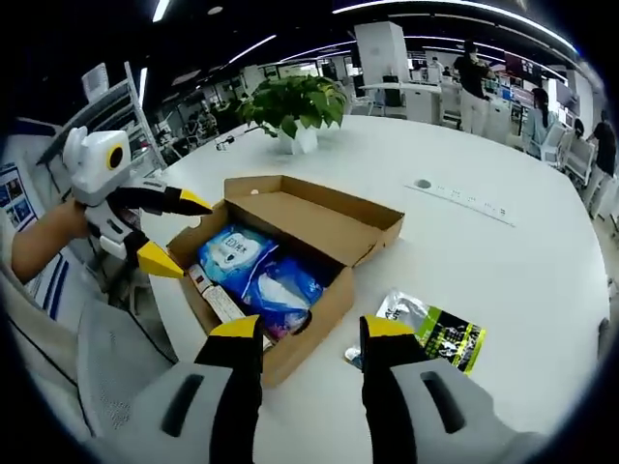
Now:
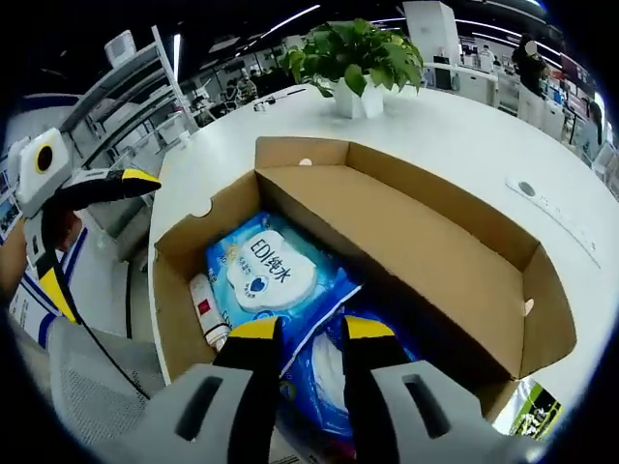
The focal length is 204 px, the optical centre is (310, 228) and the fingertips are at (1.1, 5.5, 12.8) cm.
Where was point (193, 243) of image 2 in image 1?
[190, 245]
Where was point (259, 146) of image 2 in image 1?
[226, 185]
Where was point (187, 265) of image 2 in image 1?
[186, 259]
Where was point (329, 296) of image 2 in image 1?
[264, 252]
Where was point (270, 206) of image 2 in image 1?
[235, 220]
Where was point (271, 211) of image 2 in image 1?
[236, 222]
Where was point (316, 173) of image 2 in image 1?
[262, 198]
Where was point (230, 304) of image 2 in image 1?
[215, 272]
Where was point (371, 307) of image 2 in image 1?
[286, 257]
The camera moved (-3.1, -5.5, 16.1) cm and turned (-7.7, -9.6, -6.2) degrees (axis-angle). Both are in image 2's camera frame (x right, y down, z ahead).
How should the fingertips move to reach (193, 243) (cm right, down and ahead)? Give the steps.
Same point in image 1: (190, 245)
Lens distortion: too large to triangulate
Estimated depth ≈ 21.4 cm
Right of the camera ≈ -13.9 cm
Down from the camera ≈ 1.7 cm
From the fingertips = (right, down, depth) − fingertips = (-13.9, 1.7, 21.4) − (1.1, 5.5, 12.8) = (-15.0, -3.8, 8.6) cm
Between the fingers? no
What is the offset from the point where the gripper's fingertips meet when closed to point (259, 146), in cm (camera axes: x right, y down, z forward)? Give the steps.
Same point in image 1: (226, 185)
Lens distortion: small
With the camera's turn undone = (226, 185) rotated by (7.7, 9.6, 6.2) degrees = (268, 151)
Parallax in x = 268 − 259 = 9 px, too small to triangulate
Estimated depth ≈ 21.6 cm
Right of the camera ≈ -5.8 cm
Down from the camera ≈ -9.4 cm
From the fingertips = (right, down, depth) − fingertips = (-5.8, -9.4, 21.6) − (1.1, 5.5, 12.8) = (-6.9, -14.9, 8.8) cm
Between the fingers? no
